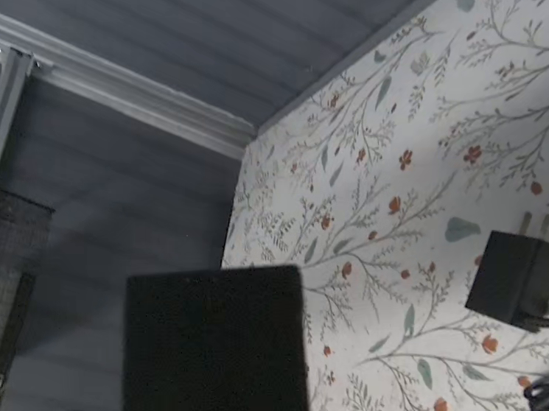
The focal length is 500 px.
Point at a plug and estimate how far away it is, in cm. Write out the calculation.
Pixel: (522, 263)
Opposite edges: (506, 322), (536, 238)
Size in the image = √((536 - 506)² + (322 - 238)²) = 89 px
True size ≈ 4.8 cm
Depth = focal length · true size / size in the image = 500 · 4.8 / 89 = 27.0 cm
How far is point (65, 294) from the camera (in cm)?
73.1
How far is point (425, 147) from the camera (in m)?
0.42
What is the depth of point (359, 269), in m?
0.46
